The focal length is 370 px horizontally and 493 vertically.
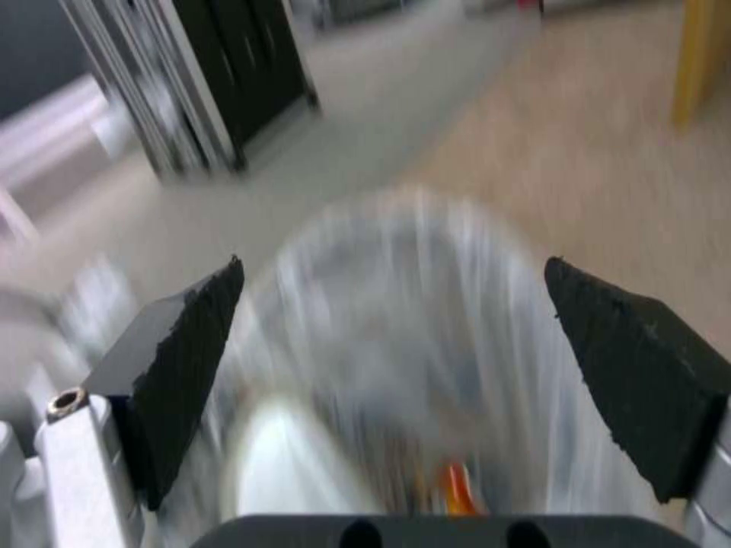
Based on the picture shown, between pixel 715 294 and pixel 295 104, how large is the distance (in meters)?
1.619

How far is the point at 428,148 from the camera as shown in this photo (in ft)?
3.852

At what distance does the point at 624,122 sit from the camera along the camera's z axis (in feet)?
2.782

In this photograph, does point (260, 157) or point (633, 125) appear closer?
point (633, 125)

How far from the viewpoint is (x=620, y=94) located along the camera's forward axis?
934mm

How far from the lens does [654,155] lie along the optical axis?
0.738 metres

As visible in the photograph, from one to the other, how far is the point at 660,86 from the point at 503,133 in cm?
37.0

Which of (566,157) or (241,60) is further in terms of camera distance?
(241,60)

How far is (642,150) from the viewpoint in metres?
0.762

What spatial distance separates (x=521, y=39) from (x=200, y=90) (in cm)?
130.1

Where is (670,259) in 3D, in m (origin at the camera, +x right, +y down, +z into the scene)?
(0.486, -0.015, 0.572)

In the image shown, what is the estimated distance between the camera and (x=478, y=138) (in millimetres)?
1090

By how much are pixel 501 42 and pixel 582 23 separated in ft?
1.068

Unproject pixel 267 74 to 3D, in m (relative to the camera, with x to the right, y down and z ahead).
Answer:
(-0.429, -0.646, 1.574)

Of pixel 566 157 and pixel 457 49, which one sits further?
pixel 457 49

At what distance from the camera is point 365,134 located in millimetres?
1490

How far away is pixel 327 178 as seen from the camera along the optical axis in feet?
4.410
